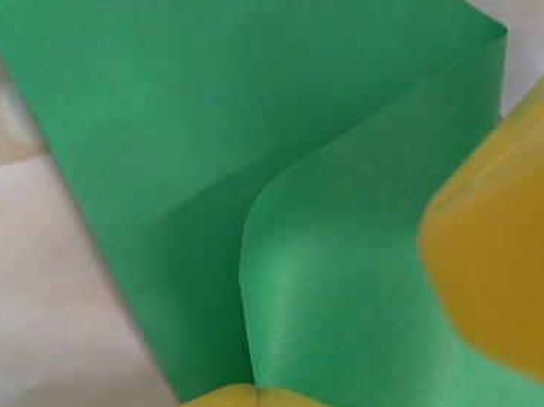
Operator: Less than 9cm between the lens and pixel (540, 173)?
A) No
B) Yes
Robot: B) Yes
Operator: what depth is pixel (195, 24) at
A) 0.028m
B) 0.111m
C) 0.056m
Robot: B) 0.111m
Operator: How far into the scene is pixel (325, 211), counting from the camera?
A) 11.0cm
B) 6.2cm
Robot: A) 11.0cm
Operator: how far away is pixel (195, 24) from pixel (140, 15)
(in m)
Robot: 0.010m
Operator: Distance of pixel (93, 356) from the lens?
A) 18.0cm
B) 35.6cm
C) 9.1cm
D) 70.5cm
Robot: C) 9.1cm
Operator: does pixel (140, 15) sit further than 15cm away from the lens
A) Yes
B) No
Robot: B) No
